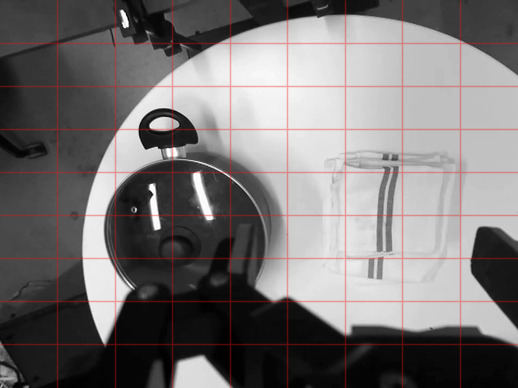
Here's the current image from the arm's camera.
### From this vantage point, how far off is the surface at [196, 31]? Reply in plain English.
It's 51.1 in away.

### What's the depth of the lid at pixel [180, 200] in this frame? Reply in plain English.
Close to 25.4 in.

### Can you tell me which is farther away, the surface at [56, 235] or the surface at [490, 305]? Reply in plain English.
The surface at [56, 235], by depth.

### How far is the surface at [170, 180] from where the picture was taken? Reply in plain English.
About 24.8 in.

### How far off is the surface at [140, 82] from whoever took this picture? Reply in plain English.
The camera is 55.1 in from the surface at [140, 82].

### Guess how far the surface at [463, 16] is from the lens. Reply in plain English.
I'd say 47.7 in.

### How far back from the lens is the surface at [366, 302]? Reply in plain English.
Its depth is about 27.4 in.

